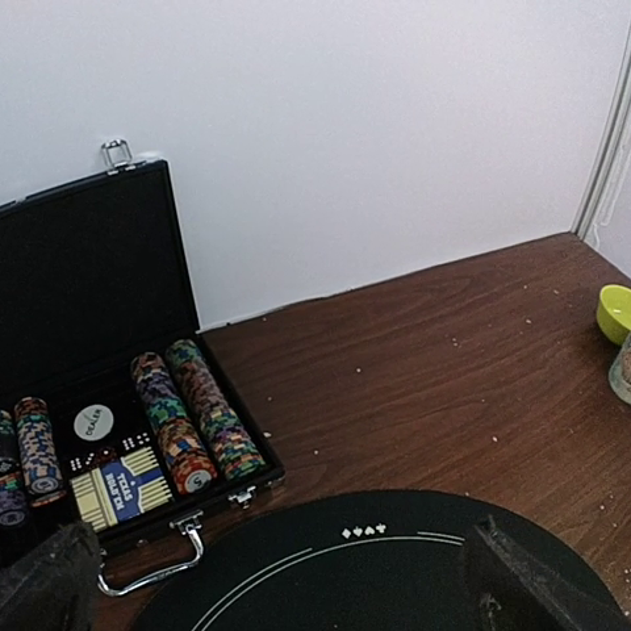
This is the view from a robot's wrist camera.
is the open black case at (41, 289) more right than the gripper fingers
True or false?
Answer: False
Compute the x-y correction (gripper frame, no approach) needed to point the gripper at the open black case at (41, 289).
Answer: Left by 9.6 inches / down by 1.9 inches
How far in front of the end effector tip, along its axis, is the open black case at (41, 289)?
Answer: 12.5 inches
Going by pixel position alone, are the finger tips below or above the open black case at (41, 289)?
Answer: Below
